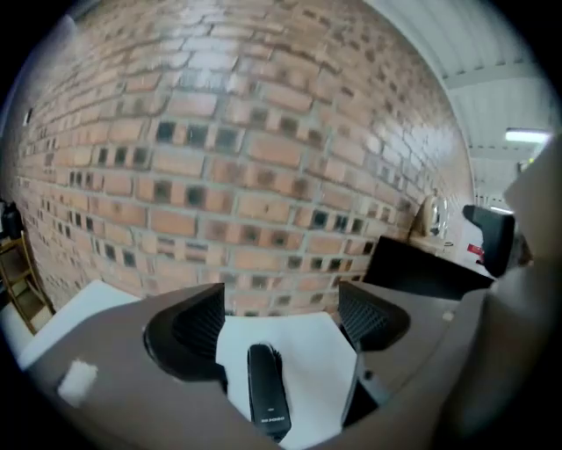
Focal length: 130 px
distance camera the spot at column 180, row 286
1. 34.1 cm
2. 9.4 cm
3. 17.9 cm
1
